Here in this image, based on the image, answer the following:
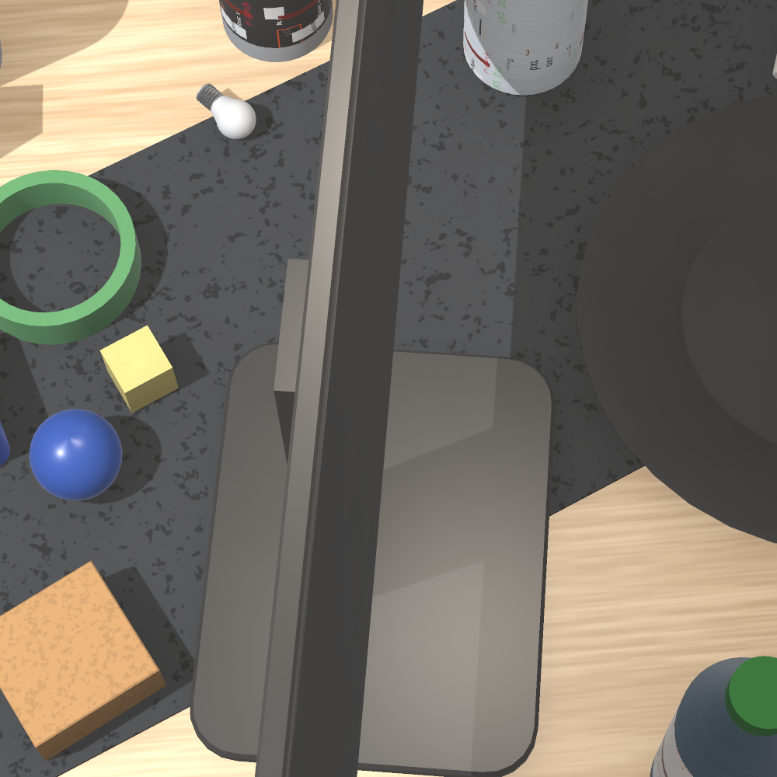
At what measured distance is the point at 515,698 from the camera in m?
1.00

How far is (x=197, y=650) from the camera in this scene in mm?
1011

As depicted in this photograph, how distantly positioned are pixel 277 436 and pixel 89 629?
14.0 centimetres

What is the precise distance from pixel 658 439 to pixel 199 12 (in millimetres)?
362

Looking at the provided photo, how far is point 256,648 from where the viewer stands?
1.01m

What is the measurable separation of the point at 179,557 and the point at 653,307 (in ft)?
0.91

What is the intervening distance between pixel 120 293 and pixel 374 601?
8.36 inches

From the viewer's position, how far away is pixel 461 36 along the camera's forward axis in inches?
45.39

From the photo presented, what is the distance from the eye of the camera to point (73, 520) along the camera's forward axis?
3.436 ft

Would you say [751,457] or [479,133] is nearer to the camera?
[751,457]

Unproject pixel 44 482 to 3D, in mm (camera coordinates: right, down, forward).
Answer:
(-171, 47, 1023)

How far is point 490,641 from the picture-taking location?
1.01 meters

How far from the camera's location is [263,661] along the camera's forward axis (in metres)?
1.01

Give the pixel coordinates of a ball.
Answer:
[75,454]

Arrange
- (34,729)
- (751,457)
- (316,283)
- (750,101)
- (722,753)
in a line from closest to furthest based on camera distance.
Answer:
(316,283) < (722,753) < (34,729) < (751,457) < (750,101)

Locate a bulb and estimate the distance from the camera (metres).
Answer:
[228, 112], 1.113 metres

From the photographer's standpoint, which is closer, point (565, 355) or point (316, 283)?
point (316, 283)

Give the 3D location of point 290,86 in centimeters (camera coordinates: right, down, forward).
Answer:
(-5.5, -16.8, 114.2)

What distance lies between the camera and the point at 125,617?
1.00 m
